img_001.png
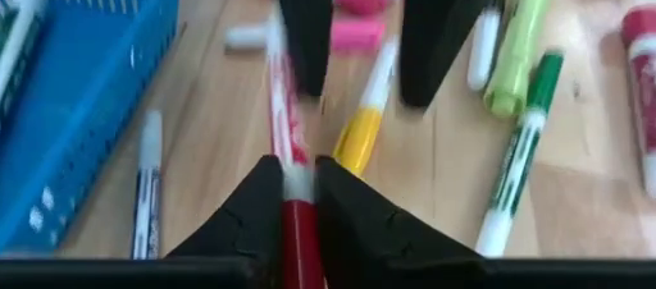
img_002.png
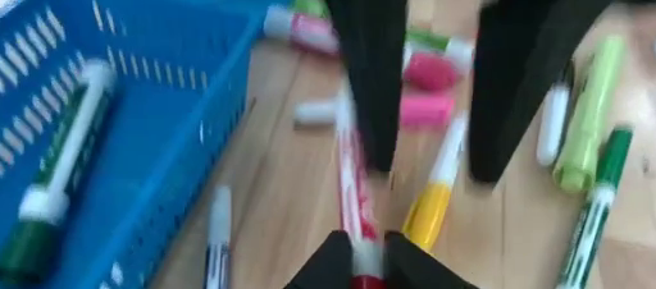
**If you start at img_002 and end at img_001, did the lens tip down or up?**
down

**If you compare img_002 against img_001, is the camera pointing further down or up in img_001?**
down

